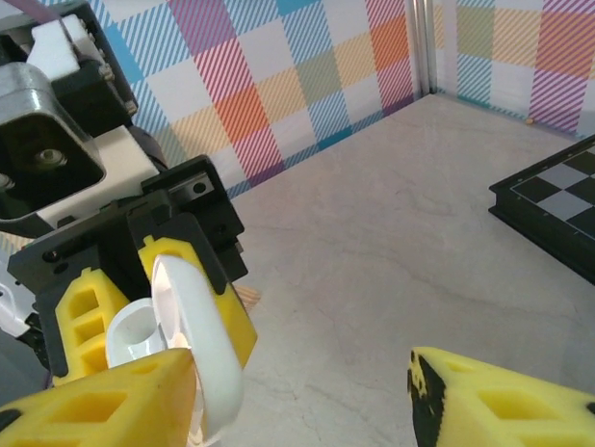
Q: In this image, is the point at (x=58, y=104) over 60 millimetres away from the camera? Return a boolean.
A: True
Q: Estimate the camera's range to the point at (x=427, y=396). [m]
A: 0.081 metres
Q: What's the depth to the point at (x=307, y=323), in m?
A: 0.475 metres
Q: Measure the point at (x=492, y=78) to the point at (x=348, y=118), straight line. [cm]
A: 29.1 centimetres
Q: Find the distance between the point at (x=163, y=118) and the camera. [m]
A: 0.674 metres
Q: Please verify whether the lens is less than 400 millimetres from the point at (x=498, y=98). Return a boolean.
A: False
